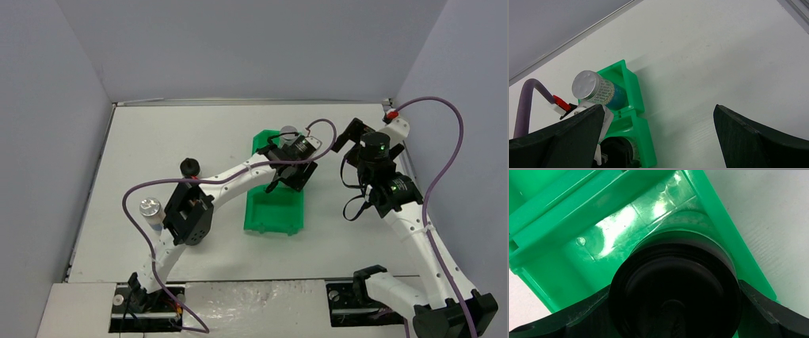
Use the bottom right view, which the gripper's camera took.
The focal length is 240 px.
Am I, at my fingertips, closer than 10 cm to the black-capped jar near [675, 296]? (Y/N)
Y

